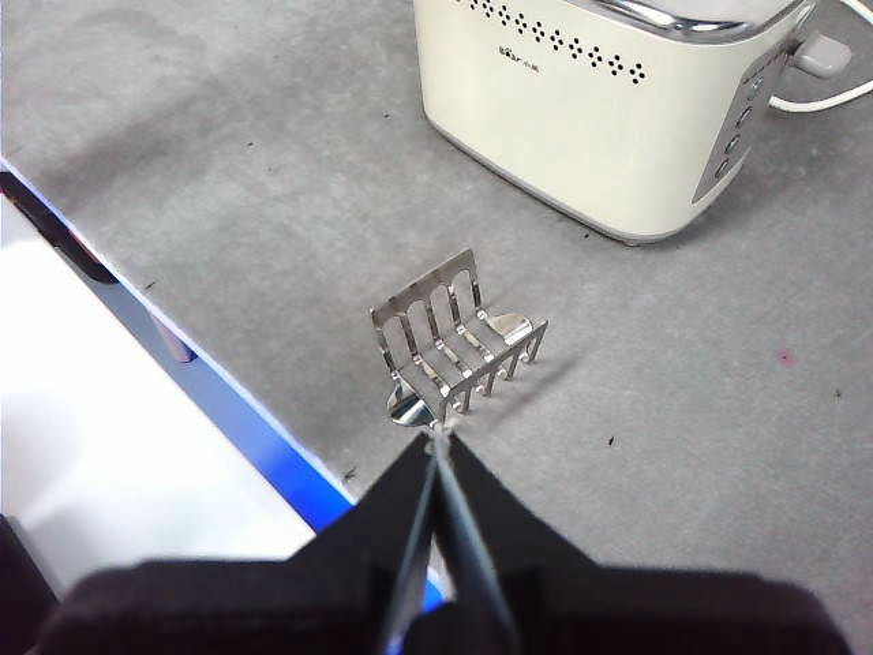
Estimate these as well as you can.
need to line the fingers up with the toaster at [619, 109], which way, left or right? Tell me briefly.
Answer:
Going by the photo, right.
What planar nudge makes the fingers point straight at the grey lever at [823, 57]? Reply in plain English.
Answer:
218 mm right and 88 mm up in the end effector's frame.
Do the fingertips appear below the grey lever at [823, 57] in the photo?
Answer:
Yes.
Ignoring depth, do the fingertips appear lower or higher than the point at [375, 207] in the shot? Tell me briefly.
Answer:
In the shot, the fingertips appear lower than the point at [375, 207].
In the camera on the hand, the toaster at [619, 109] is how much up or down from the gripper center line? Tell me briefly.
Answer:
You need 60 mm up.
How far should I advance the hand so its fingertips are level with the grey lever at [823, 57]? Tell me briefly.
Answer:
About 272 mm, forward only.
